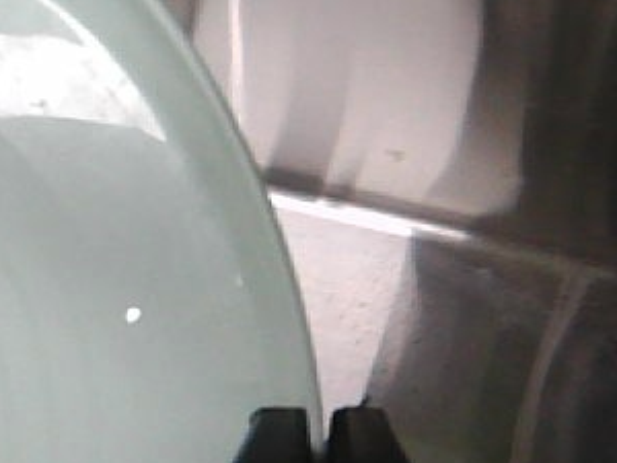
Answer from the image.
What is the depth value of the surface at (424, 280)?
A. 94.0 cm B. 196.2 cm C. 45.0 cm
C.

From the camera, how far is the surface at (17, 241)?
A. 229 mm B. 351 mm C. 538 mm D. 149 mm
D.

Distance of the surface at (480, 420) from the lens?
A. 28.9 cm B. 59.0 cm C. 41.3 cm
C.

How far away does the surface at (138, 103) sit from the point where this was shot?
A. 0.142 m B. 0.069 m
A.

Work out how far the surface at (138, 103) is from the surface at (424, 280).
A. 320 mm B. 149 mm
A.

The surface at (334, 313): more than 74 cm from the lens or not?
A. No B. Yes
A.

